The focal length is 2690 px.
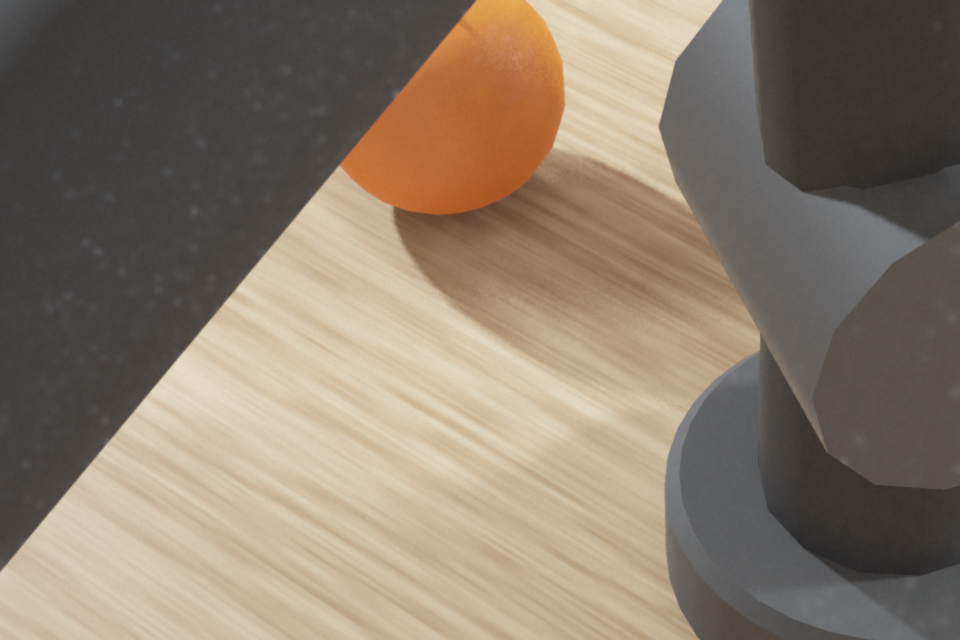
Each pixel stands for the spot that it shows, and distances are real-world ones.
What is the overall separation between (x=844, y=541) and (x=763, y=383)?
46 millimetres

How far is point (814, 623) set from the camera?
68.5 cm

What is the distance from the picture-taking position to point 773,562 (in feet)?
2.296

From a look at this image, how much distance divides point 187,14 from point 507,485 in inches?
14.02

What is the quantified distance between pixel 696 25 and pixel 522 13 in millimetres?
109

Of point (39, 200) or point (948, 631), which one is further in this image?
point (948, 631)

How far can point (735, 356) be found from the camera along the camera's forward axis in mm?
801

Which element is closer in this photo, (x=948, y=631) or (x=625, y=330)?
(x=948, y=631)

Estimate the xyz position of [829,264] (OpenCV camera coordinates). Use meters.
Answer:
(0.078, -0.012, 0.601)

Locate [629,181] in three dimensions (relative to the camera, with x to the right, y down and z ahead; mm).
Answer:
(48, -44, 859)

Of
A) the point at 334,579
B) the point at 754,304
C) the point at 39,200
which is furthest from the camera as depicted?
the point at 334,579

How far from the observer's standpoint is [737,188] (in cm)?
63.6

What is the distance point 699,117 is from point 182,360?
0.737 feet

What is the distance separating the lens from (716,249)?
66.6 cm

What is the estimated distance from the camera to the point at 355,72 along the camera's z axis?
448mm

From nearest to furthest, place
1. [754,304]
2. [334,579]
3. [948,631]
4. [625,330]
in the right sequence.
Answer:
[754,304]
[948,631]
[334,579]
[625,330]

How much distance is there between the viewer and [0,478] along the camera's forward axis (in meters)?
0.444

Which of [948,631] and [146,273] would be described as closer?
[146,273]

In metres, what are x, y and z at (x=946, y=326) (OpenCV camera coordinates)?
(0.105, 0.001, 0.606)

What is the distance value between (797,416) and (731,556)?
0.164ft

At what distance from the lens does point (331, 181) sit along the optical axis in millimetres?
868

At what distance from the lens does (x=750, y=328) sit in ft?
2.655

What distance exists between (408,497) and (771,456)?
0.401 ft
